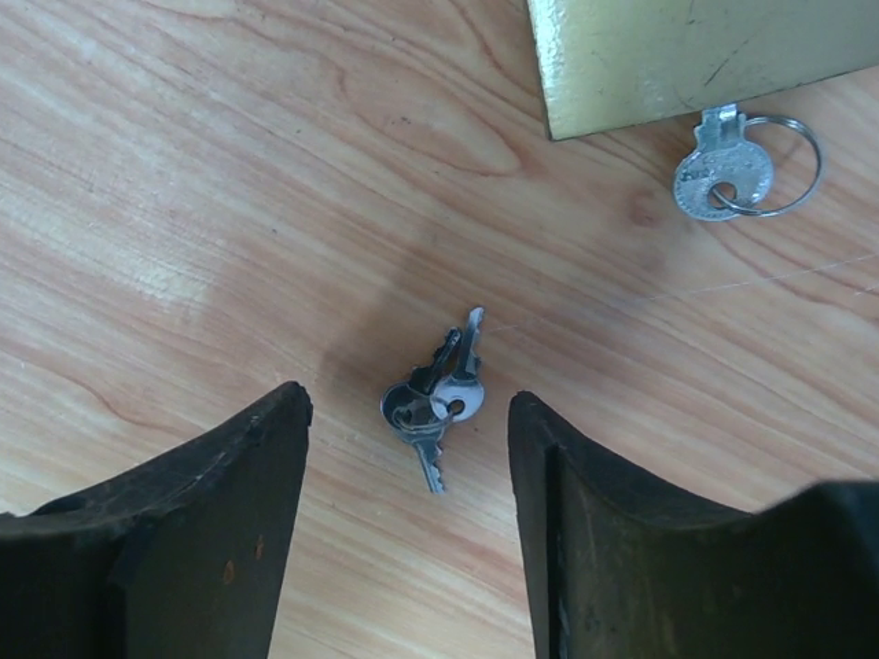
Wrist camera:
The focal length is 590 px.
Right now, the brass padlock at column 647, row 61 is 91 mm from the gripper tips.
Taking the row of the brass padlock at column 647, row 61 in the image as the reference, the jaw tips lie below it.
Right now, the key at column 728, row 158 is 91 mm from the gripper tips.
